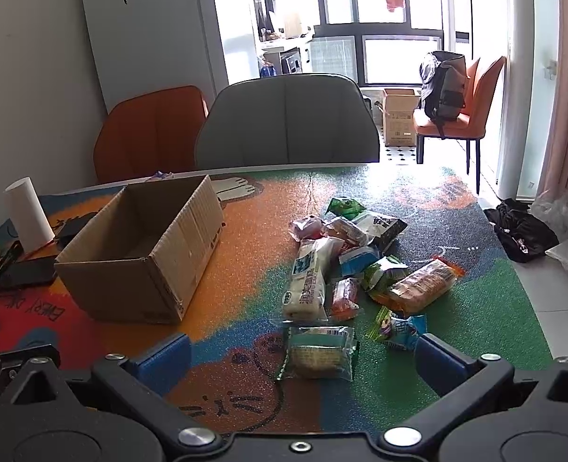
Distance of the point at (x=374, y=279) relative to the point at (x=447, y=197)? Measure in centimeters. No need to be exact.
27cm
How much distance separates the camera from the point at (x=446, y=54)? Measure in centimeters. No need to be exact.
The point at (x=446, y=54) sits about 172cm away.
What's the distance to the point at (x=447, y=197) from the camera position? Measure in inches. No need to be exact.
Roughly 22in from the viewpoint.
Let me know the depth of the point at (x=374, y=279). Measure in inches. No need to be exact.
About 15in.
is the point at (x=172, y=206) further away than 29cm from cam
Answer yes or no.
yes
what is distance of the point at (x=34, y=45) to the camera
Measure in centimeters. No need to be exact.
Maybe 81cm.
